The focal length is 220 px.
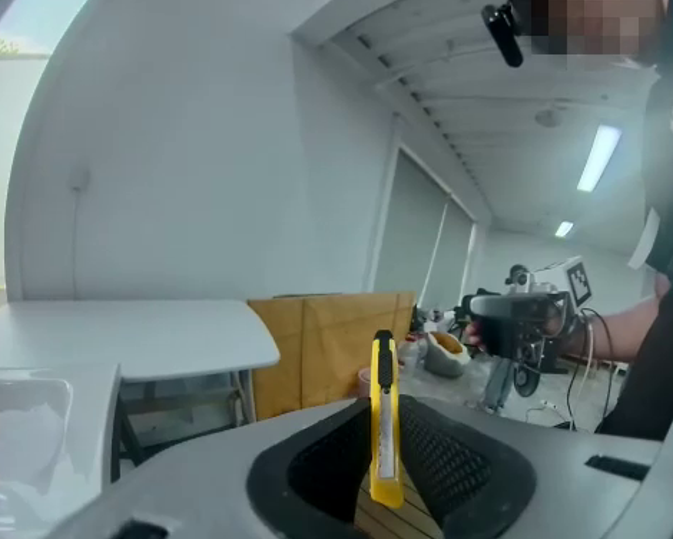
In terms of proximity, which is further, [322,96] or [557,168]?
[557,168]

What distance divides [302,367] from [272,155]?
1.472 meters

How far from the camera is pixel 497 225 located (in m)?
4.715

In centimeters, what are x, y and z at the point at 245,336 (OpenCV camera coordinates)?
(-31.1, 21.8, 69.7)

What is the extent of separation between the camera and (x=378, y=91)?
1.581 m

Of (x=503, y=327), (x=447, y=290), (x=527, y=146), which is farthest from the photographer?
(x=447, y=290)

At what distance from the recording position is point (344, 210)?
5.673ft

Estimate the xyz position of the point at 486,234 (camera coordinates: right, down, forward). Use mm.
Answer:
(3924, -1020, 4897)

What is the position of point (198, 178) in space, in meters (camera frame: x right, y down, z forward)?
(-0.719, -0.471, 1.022)

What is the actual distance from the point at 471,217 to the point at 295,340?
15.578ft

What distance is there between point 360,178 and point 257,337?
1.540 m

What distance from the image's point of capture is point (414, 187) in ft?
8.670

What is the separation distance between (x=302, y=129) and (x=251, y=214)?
661 millimetres

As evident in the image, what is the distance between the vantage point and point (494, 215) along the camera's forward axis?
15.180 feet

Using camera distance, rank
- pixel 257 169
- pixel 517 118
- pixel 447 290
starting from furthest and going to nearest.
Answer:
pixel 447 290 > pixel 517 118 > pixel 257 169

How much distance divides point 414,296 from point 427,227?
113.4cm

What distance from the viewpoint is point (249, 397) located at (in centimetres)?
71.6

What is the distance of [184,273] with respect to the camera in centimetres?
105.4

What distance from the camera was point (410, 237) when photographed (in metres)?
2.793

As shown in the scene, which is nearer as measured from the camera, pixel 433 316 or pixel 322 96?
pixel 322 96

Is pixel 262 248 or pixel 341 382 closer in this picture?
pixel 262 248

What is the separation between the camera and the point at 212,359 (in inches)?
20.53

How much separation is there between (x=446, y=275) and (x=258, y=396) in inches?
153.18
